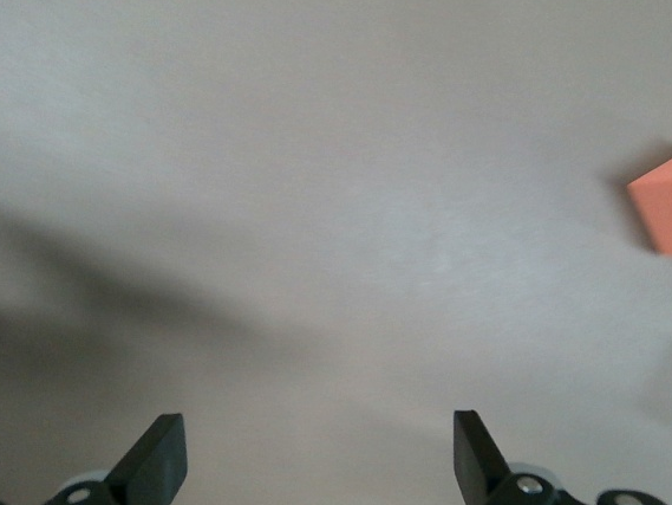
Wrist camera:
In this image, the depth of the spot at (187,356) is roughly 30.9 cm.
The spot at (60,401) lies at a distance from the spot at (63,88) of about 20.2 cm.
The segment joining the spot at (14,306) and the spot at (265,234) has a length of 16.6 cm.
